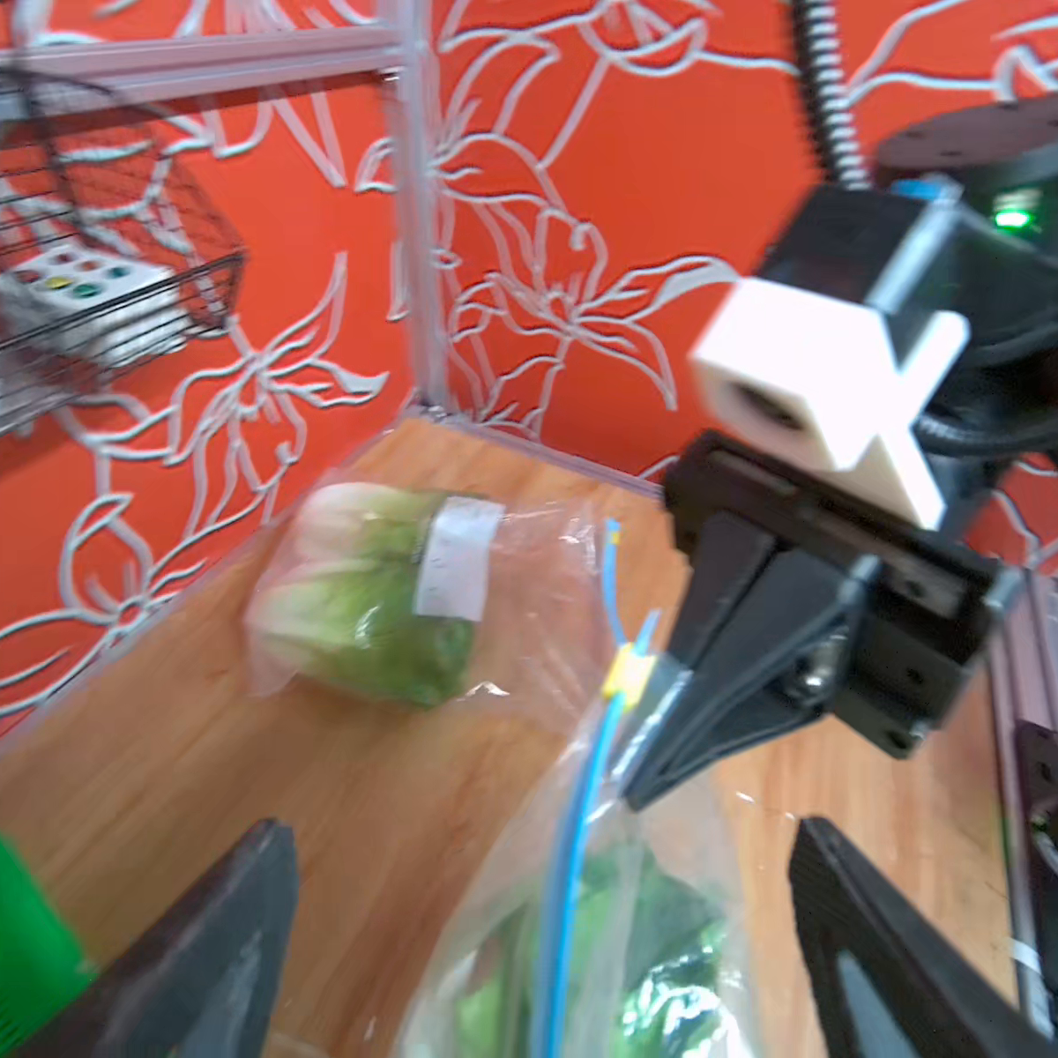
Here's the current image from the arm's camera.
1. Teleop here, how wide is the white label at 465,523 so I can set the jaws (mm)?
55 millimeters
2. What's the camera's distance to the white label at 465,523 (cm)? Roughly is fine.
52 centimeters
